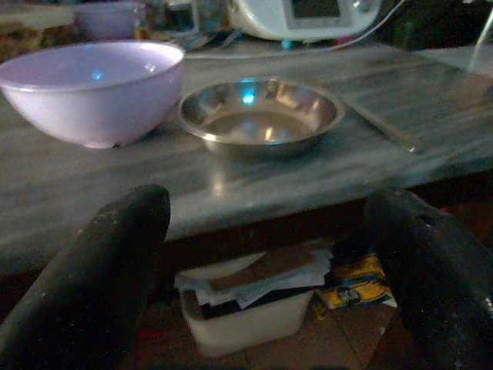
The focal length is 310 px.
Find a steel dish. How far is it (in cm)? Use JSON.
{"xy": [260, 116], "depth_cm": 30.9}
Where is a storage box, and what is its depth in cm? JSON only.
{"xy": [246, 312], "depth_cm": 71.7}
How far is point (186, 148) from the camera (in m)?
0.271
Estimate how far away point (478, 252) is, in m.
0.065
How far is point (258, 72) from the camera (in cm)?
48.8
